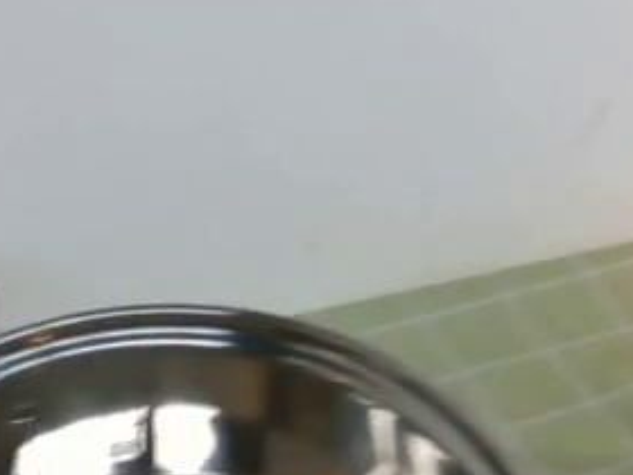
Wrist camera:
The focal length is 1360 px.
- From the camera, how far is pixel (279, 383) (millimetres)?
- 480 mm.
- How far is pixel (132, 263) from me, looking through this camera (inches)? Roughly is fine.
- It's roughly 25 in from the lens.
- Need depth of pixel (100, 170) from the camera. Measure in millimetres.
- I'd say 587 mm.
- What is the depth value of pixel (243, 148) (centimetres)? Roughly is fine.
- 61 cm from the camera.
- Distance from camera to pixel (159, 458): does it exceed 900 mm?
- no
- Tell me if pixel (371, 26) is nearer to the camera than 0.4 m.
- no
